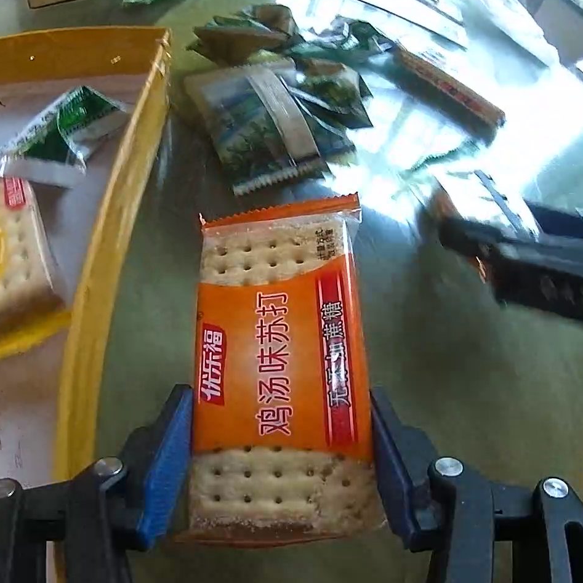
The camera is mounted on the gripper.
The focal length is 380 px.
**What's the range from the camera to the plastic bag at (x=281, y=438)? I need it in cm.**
10.4 cm

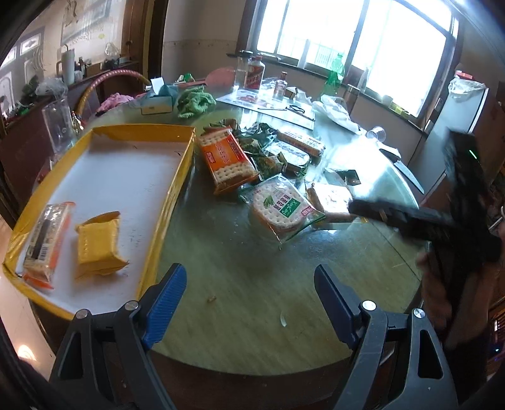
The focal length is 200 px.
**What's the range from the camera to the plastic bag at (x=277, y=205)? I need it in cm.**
24.7 cm

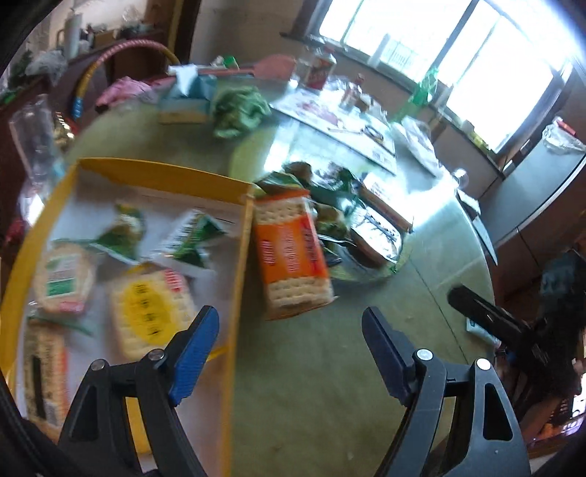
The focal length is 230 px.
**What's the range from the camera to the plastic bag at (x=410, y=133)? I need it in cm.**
54.0 cm

